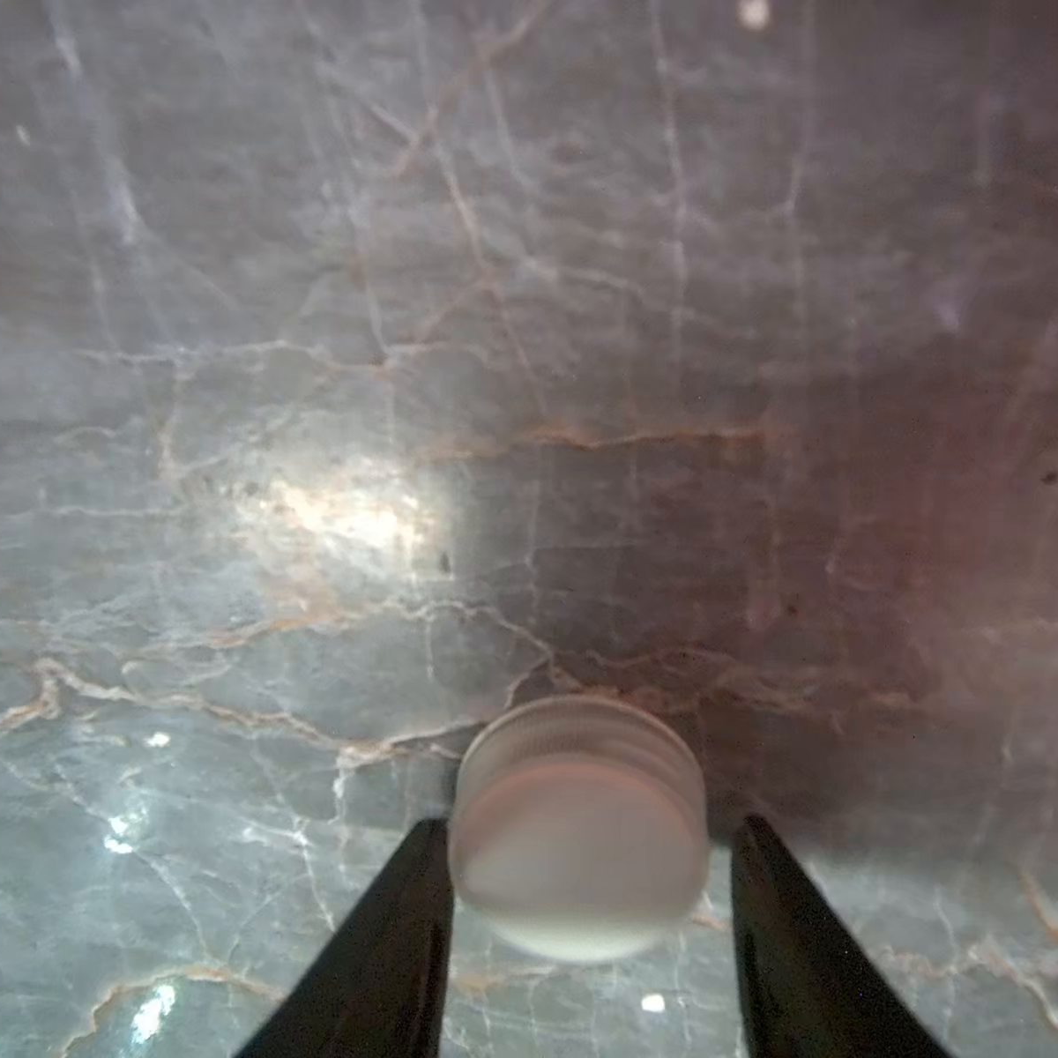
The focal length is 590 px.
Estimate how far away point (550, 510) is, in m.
0.080
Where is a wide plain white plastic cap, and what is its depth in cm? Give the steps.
Pixel: (579, 850)
Edges: (450, 829), (705, 829)
Apparent size = 705 − 450 = 255 px
Physical size ≈ 3.7 cm
Depth = focal length × physical size / apparent size = 590 × 3.7 / 255 = 8.6 cm
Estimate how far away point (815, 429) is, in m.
0.075
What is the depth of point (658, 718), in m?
0.092
